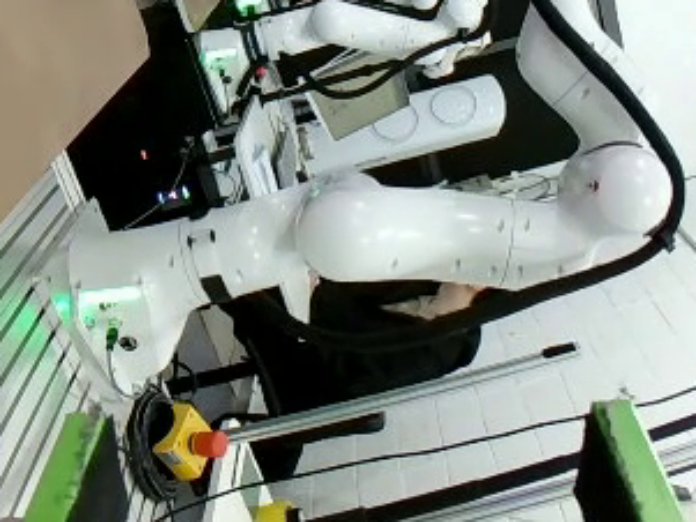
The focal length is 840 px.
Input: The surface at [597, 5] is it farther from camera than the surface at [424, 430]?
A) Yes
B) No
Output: A
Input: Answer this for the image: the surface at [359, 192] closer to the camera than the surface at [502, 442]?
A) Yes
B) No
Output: A
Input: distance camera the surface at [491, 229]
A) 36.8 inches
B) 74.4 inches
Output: A
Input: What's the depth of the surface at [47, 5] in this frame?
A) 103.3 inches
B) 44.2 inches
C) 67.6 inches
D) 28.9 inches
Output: D
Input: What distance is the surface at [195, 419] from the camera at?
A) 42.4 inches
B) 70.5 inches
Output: A
